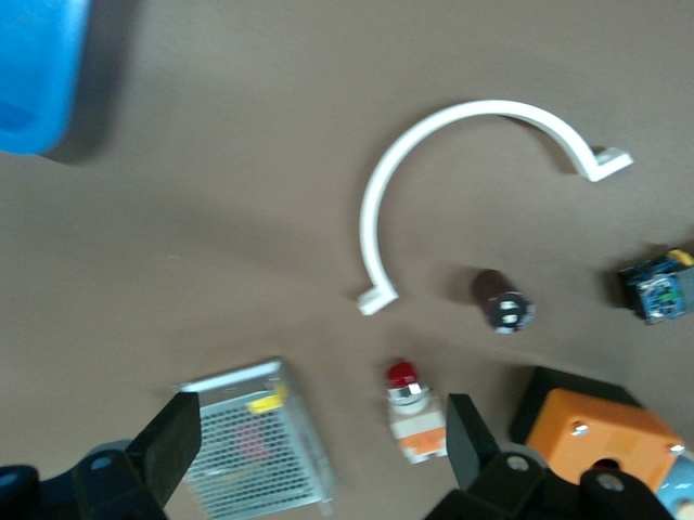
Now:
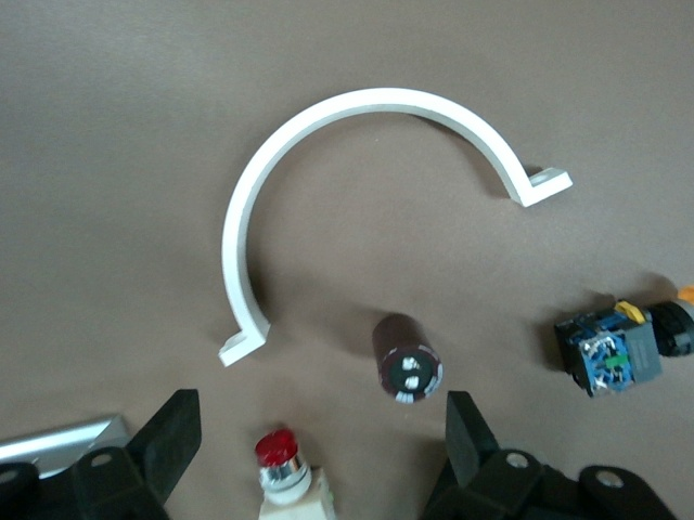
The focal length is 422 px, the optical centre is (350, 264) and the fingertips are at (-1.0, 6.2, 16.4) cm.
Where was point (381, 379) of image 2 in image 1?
[485, 318]
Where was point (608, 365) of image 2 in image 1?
[662, 300]
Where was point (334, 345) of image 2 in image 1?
[441, 296]
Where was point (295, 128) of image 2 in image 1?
[412, 136]
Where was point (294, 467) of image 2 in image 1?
[416, 387]
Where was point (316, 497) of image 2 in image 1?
[434, 409]
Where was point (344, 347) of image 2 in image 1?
[448, 298]
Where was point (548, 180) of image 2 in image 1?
[611, 159]
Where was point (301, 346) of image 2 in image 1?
[416, 299]
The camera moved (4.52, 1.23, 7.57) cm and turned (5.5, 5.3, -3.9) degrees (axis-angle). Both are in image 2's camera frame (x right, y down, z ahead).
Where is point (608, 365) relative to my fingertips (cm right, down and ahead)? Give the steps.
In image 1: (662, 300)
Lens distortion: small
Without the rotation = (662, 300) rotated by (-5.5, -5.3, 3.9) degrees = (605, 357)
Shift in y = 357 - 365 = -8 px, too small to triangulate
Depth ≈ 22.0 cm
Right of the camera ≈ 13.6 cm
Down from the camera ≈ 5.3 cm
Offset = (right, down, depth) - fingertips = (13.6, 5.3, 22.0) - (-1.0, 6.2, 16.4) = (14.6, -0.9, 5.6) cm
Between the fingers? no
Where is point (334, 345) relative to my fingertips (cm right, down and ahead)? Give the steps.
In image 1: (441, 296)
Lens distortion: small
Without the rotation = (441, 296) rotated by (-5.5, -5.3, 3.9) degrees = (398, 341)
Shift in x = 398 - 334 = 64 px
Pixels from centre = 398 - 350 = 48 px
Depth = (focal length * move right - pixels from centre * move ahead) / shift = (422 * 4.52 - 48 * 7.57) / 64 = (1907.44 - 363.36) / 64 = 1544.08 / 64 = 24.1 cm
Right of the camera = (x - centre x) * depth / focal length = (334 - 350) * 24.1 / 422 = -0.9 cm
Down from the camera = (y - centre y) * depth / focal length = (345 - 264) * 24.1 / 422 = 4.6 cm
Offset = (right, down, depth) - fingertips = (-0.9, 4.6, 24.1) - (-1.0, 6.2, 16.4) = (0.1, -1.6, 7.7) cm
Between the fingers? no
